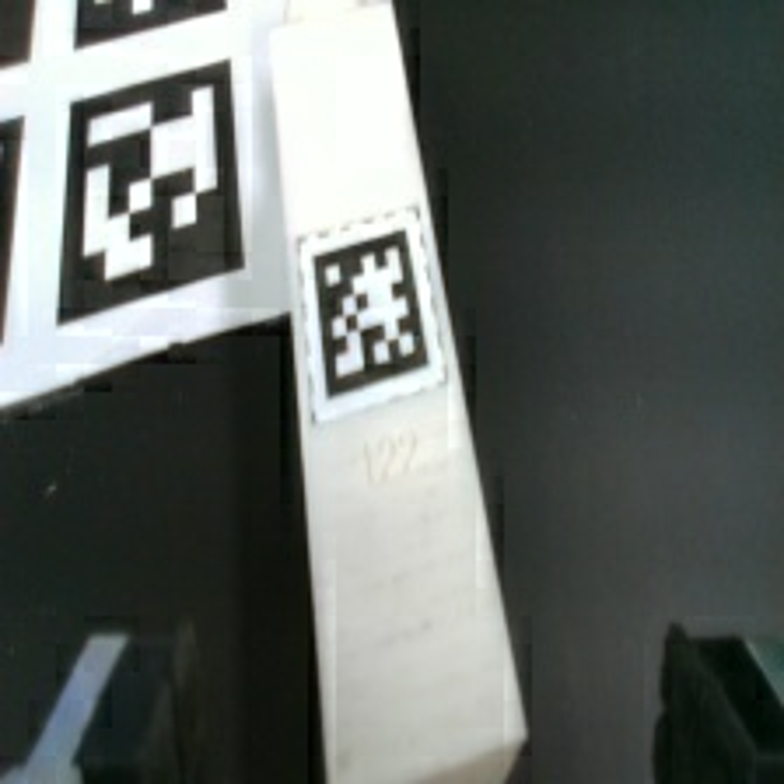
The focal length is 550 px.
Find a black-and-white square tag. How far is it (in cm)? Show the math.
Position in the image: (152, 201)
Opposite edges: (68, 196), (235, 187)
Span in pixels = sqrt((235 - 68)^2 + (196 - 187)^2) = 167 px
Real span ≈ 4.8 cm
Depth = focal length * real span / span in pixels = 550 * 4.8 / 167 = 15.8 cm
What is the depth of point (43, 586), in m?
0.12
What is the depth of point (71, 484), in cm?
13.1
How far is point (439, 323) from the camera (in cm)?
10.7
